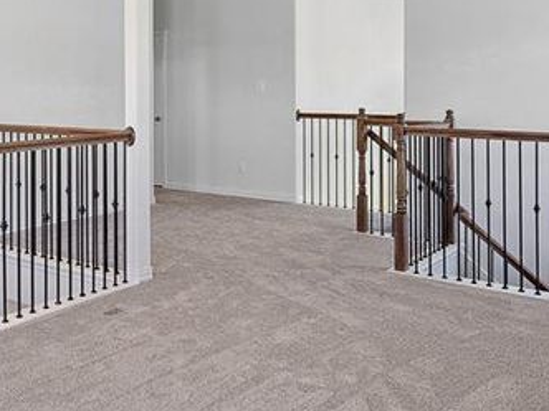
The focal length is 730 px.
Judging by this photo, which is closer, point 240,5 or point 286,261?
point 286,261

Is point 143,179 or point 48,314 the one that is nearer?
point 48,314

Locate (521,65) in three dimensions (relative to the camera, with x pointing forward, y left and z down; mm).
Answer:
(6966, -2233, -1319)

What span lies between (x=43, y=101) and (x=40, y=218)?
3.73 ft

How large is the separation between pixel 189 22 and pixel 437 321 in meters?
5.74

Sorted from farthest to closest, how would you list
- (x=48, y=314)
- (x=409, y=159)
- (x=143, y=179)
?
(x=409, y=159)
(x=143, y=179)
(x=48, y=314)

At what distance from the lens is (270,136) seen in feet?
27.7

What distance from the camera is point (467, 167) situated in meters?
7.43

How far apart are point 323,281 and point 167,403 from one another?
210 cm

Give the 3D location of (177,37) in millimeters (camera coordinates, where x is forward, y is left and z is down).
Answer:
(9008, 1225, -2134)

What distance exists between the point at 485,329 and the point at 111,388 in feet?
6.70

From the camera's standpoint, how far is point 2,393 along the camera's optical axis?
312 cm

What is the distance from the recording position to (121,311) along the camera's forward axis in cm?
427

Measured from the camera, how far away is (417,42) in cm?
747

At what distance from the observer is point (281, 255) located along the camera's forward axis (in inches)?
228

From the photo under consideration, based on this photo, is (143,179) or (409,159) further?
(409,159)

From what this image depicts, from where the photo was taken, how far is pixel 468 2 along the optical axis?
7.12 metres

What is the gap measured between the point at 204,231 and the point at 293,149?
2.12 metres

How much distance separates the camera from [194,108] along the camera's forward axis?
29.5 feet

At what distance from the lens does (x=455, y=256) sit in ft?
21.7

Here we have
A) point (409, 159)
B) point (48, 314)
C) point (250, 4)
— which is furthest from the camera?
point (250, 4)

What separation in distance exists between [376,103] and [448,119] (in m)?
3.61

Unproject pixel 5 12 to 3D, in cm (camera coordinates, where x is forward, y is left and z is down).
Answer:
(616, 241, -172)
